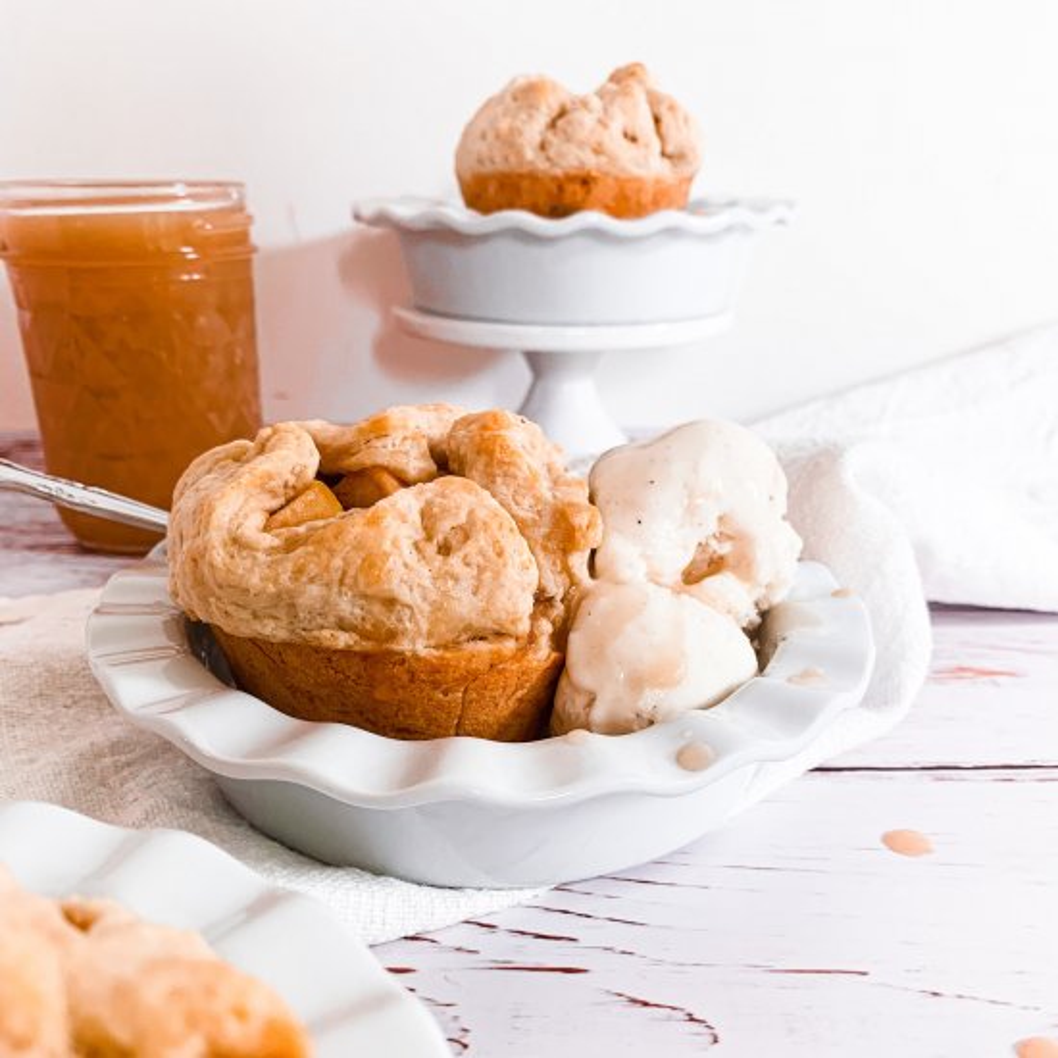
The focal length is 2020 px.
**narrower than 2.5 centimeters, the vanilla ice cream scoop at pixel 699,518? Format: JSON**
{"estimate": false}

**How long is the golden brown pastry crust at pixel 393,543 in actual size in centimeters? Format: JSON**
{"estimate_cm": 8.9}

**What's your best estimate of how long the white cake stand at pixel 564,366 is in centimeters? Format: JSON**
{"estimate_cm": 11.0}

